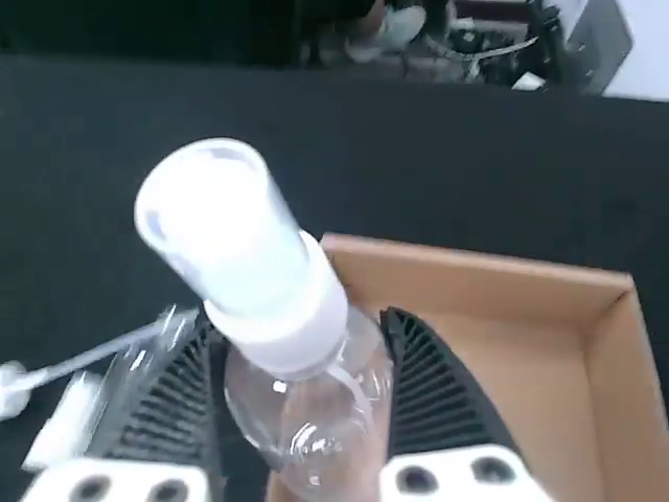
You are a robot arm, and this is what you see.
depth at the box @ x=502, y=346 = 26.2 cm.
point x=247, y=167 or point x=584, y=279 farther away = Point x=584, y=279.
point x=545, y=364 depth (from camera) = 25.8 cm.
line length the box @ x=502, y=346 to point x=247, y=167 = 22.9 cm.
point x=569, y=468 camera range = 22.9 cm.
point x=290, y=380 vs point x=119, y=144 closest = Point x=290, y=380.
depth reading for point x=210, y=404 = 9.5 cm.
